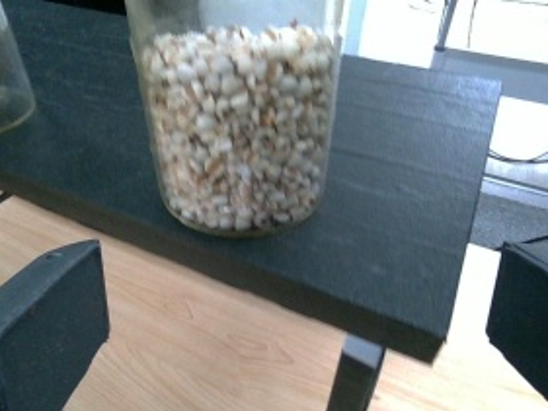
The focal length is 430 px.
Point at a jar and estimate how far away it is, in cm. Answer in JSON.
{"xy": [236, 57], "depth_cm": 11.3}
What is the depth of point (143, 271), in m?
0.425
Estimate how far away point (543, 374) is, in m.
0.080
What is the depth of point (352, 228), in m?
0.150
